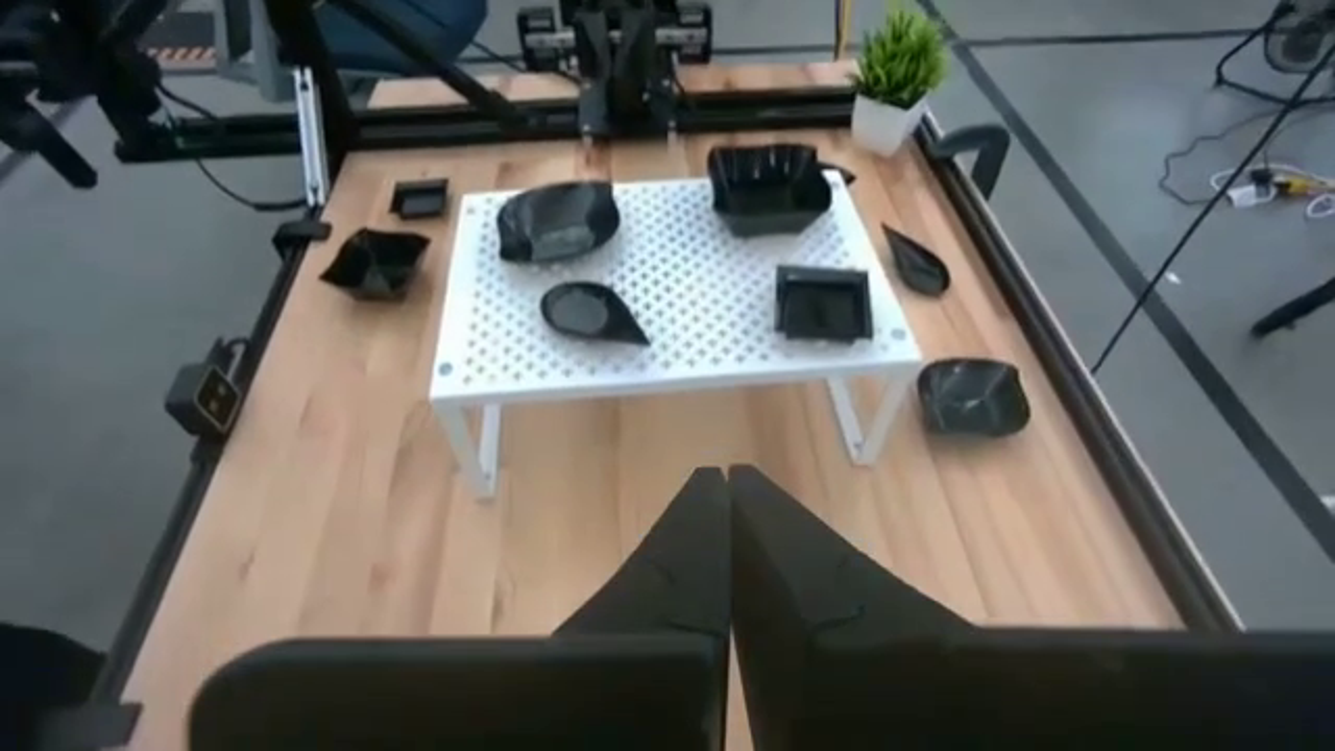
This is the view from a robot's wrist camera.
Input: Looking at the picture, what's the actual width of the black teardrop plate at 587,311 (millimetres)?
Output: About 64 millimetres.
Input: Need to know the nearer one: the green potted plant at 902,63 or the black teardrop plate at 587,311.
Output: The black teardrop plate.
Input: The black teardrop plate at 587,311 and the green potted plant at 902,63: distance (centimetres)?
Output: About 52.0 centimetres.
